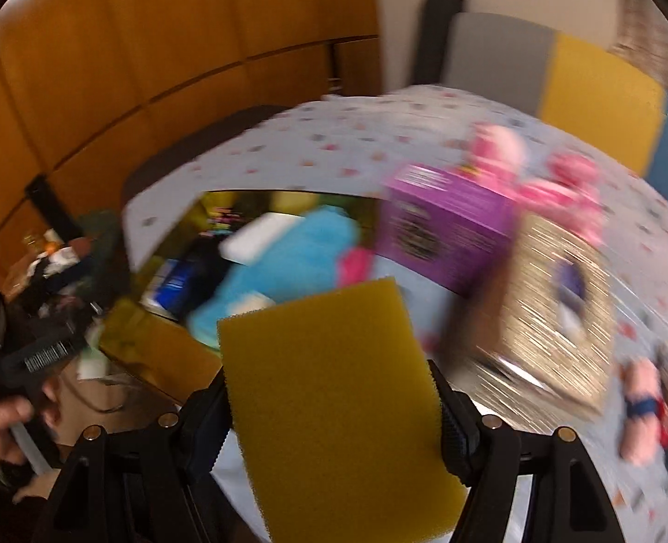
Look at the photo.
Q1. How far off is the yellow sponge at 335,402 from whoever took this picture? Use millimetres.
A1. Depth: 85 mm.

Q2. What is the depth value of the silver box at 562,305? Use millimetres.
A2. About 155 mm from the camera.

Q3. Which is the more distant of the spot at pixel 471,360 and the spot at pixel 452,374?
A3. The spot at pixel 452,374, it's more distant.

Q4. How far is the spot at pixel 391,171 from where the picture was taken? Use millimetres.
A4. Roughly 436 mm.

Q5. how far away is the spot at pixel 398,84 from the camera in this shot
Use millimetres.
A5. Around 1222 mm.

